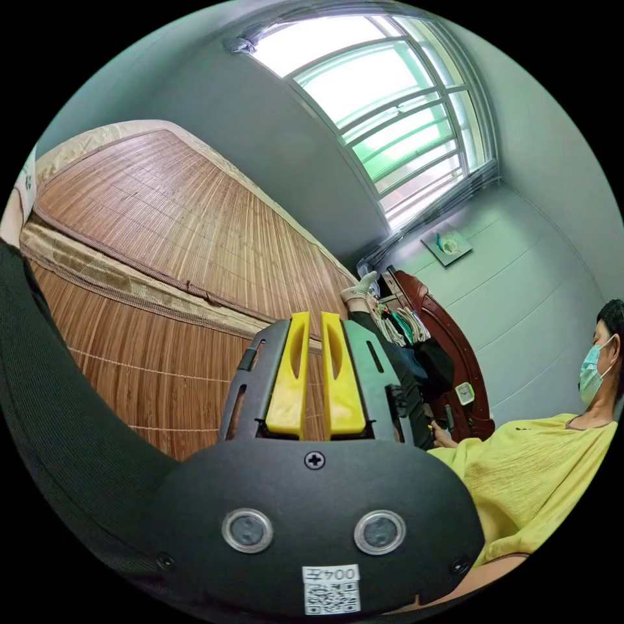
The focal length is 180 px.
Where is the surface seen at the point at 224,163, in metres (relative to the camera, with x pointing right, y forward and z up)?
(-0.401, 0.580, 0.689)

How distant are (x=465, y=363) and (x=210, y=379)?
204.9 cm

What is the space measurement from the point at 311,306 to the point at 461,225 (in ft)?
8.089

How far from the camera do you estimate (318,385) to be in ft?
1.199

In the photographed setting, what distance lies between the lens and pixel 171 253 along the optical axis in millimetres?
234

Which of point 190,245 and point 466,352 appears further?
point 466,352

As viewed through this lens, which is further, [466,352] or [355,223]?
[355,223]

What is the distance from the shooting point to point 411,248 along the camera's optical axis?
6.914 ft

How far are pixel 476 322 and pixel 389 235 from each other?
4.764ft

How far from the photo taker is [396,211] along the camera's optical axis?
200.5cm

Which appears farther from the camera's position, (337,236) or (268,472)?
(337,236)

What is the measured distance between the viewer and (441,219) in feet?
6.057

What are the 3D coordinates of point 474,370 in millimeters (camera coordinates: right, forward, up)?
(1542, 1323, -505)

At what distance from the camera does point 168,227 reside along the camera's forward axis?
247mm

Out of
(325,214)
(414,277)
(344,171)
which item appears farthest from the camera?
(414,277)

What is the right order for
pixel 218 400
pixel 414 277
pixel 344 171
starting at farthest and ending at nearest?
pixel 414 277
pixel 344 171
pixel 218 400

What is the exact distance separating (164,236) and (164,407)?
271 mm

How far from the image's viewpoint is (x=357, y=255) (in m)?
2.167

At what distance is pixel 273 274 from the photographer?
0.469 meters

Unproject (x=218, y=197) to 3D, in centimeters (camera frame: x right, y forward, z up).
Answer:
(-28.6, 43.2, 36.1)

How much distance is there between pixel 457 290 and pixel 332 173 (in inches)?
69.25

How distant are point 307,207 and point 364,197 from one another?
64.3 cm

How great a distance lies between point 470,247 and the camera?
1.586 m
